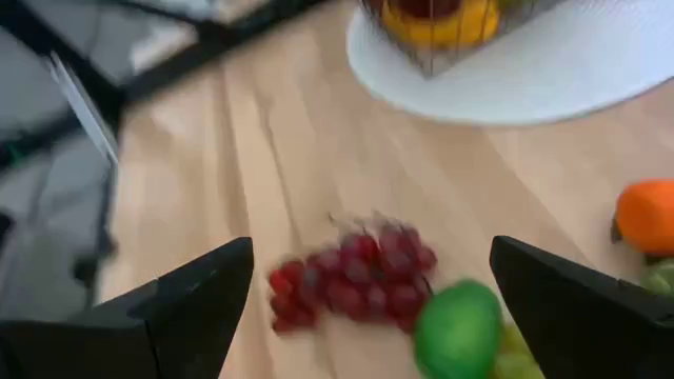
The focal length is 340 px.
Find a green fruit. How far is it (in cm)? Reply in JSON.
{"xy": [457, 333], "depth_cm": 18.7}
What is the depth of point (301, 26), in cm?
50.3
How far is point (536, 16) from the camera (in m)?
0.35
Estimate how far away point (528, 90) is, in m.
0.31
